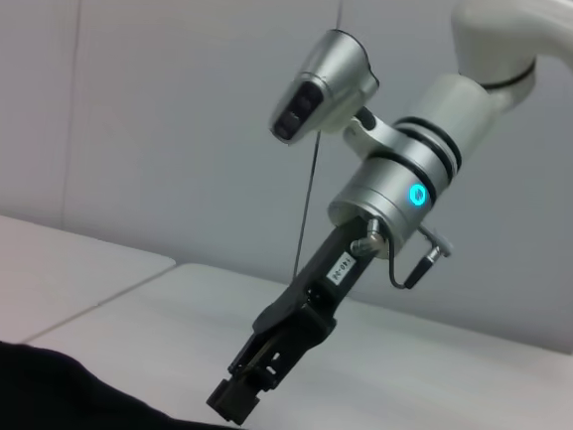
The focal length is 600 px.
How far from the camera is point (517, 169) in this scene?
0.784 meters

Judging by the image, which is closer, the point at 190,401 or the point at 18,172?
the point at 190,401

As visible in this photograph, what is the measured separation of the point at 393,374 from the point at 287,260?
0.293 m

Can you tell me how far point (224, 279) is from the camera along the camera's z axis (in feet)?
2.751

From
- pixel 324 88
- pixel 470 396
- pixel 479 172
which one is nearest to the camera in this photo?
pixel 324 88

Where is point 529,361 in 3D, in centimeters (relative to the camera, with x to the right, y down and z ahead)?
(28.8, 17.5, 72.3)

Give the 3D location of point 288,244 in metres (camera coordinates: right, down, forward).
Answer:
(0.003, 0.043, 0.875)

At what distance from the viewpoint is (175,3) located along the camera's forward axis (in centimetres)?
85.7

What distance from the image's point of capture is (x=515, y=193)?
0.789m

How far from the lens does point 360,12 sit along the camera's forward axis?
799mm

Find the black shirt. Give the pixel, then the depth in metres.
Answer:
[51,403], 0.457 metres

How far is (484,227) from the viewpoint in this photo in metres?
0.805

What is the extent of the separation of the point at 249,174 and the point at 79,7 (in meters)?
0.347

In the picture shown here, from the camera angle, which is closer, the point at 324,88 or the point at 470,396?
the point at 324,88

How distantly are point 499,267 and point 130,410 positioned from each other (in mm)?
537

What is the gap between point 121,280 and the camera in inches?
30.05

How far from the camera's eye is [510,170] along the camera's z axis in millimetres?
786

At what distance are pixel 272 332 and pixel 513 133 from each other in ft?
1.660
